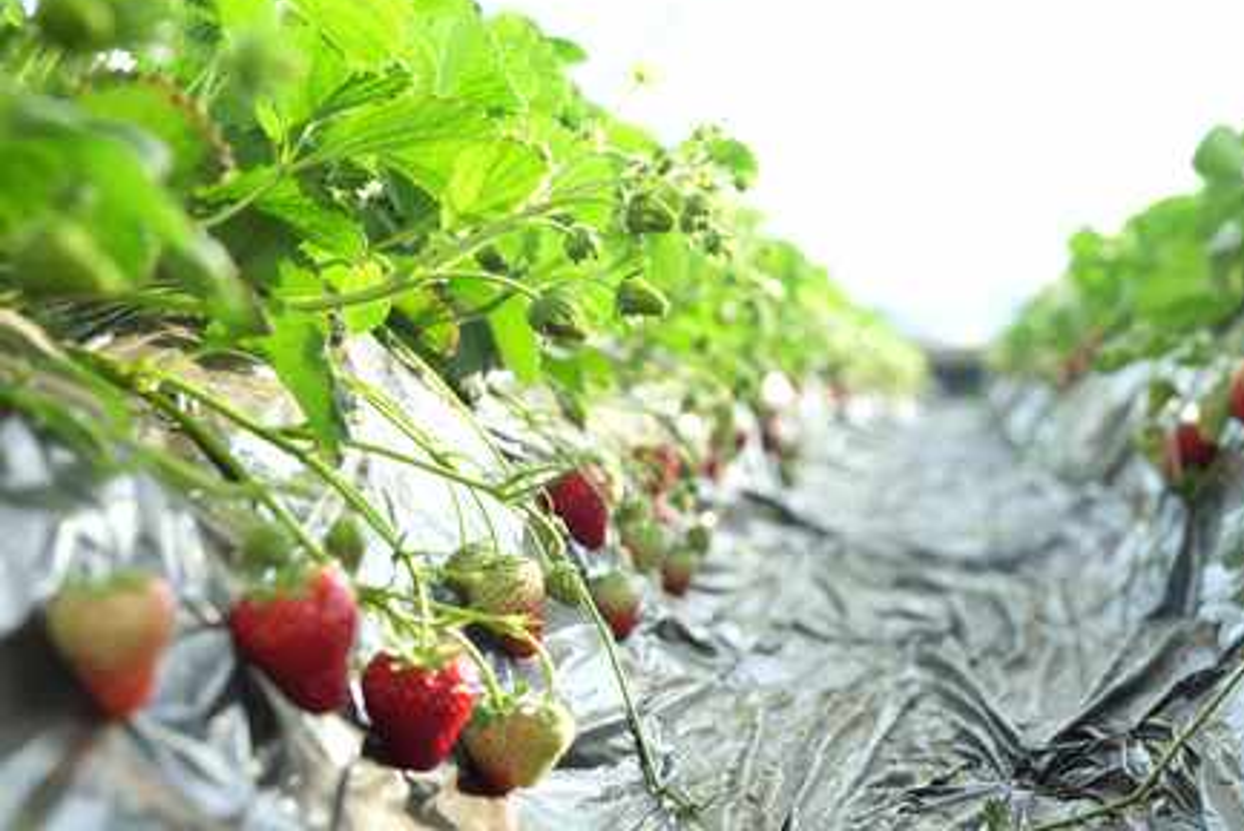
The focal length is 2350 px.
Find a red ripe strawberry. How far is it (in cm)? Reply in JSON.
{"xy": [303, 636], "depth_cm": 68.7}
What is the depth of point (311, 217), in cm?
80.3
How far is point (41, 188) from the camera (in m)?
0.608
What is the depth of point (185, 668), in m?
0.671
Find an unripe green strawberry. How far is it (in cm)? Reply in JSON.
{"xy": [113, 636], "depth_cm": 62.0}
